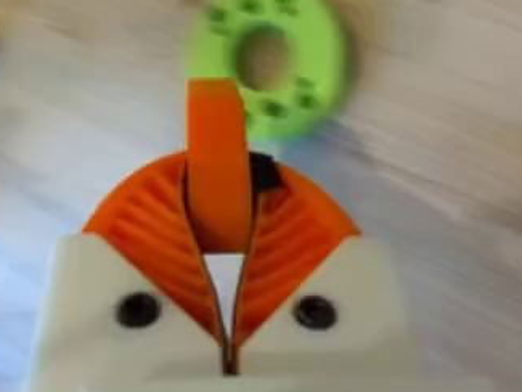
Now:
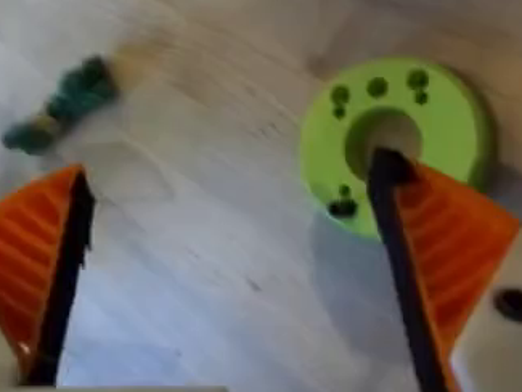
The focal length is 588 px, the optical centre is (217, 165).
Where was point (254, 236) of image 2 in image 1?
hidden
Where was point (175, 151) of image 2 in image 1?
[61, 92]
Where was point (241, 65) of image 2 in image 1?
[118, 2]
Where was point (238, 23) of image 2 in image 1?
out of view
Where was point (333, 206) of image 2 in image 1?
hidden
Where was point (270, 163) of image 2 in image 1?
[156, 89]
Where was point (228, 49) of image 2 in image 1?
out of view
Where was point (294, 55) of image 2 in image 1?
out of view
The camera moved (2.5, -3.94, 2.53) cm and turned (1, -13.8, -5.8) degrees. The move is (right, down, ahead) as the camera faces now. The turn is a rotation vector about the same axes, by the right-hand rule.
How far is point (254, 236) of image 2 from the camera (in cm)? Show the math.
Same point in image 1: hidden, so can't triangulate
Estimated depth ≈ 34.5 cm
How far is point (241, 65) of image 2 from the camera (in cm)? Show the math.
Same point in image 1: (118, 2)
Lens distortion: small
With the camera's turn undone = (118, 2) rotated by (-1, 13.8, 5.8) degrees = (277, 12)
Disparity in y = 12 − 65 = -53 px
Pixels from centre = 12 − 165 = -153 px
Depth = (focal length × move down − pixels from centre × move ahead) ÷ disparity = (588 × (-3.94) − (-153) × 2.53) ÷ (-53) = (-2316.72 − (-387.09)) ÷ (-53) = -1929.63 ÷ (-53) = 36.4 cm
